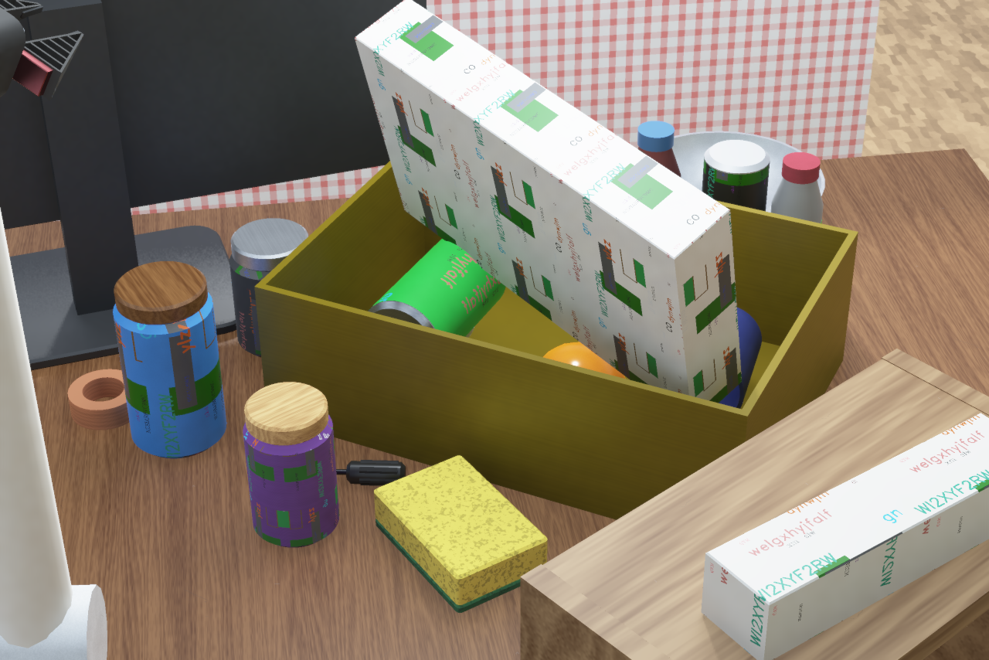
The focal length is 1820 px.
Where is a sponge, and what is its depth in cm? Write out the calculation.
Pixel: (459, 532)
Opposite edges: (416, 567), (498, 491)
Size in the image = √((498 - 416)² + (567 - 491)²) = 112 px
True size ≈ 7.9 cm
Distance = focal length × true size / size in the image = 1820 × 7.9 / 112 = 128.4 cm
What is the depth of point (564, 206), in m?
1.204
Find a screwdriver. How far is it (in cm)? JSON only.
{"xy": [373, 471], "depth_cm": 132.2}
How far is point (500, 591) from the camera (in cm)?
123.1
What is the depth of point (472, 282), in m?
1.380
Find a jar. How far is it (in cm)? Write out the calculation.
Pixel: (169, 359)
Opposite edges: (156, 262), (184, 456)
Size in the image = √((184 - 156)² + (456 - 262)²) = 196 px
True size ≈ 14.6 cm
Distance = focal length × true size / size in the image = 1820 × 14.6 / 196 = 135.6 cm
